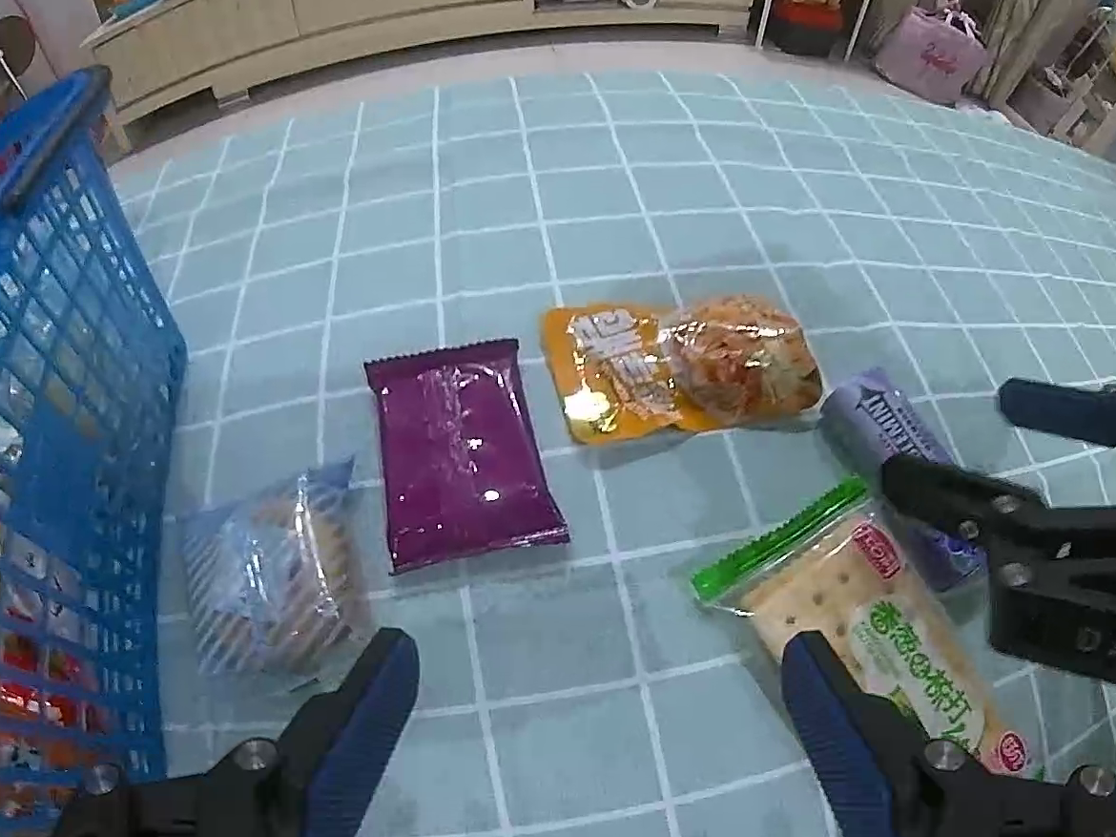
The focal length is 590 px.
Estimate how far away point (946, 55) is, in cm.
106.4
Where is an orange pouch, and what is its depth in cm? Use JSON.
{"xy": [682, 368], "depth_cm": 19.2}
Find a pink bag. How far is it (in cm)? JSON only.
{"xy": [935, 58], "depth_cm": 108.6}
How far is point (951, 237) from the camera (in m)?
0.256
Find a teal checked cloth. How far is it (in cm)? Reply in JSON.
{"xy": [777, 172], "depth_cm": 26.1}
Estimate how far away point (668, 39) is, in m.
1.181
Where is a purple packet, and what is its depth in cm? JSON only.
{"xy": [463, 453], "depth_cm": 17.4}
